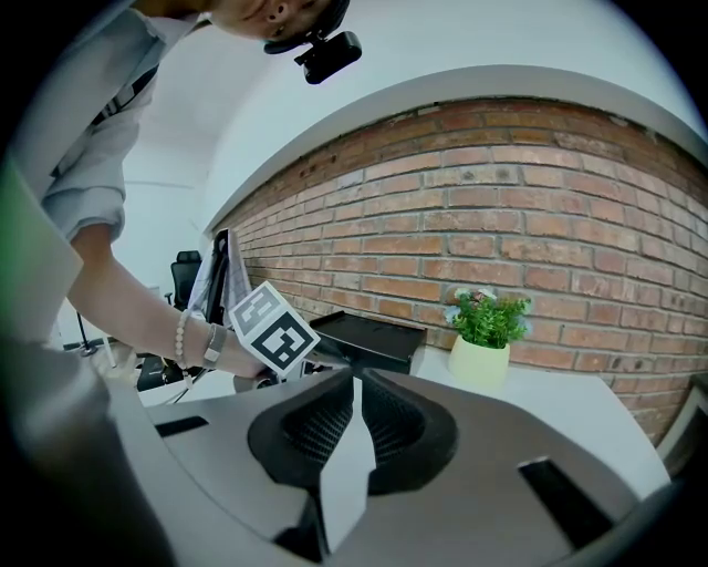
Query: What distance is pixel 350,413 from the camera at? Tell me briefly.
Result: Around 97mm.
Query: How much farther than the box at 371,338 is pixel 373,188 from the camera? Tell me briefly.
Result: Close to 145mm.
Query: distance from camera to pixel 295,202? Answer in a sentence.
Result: Pixel 295,202 sits about 708mm away.
